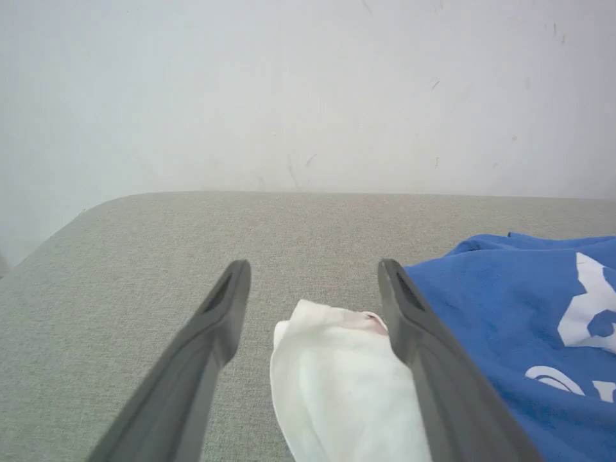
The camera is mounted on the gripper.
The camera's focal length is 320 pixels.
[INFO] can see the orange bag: No.
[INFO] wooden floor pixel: Wooden floor not visible.
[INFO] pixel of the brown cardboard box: Not in the image.
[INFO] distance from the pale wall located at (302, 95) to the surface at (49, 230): 66 centimeters.
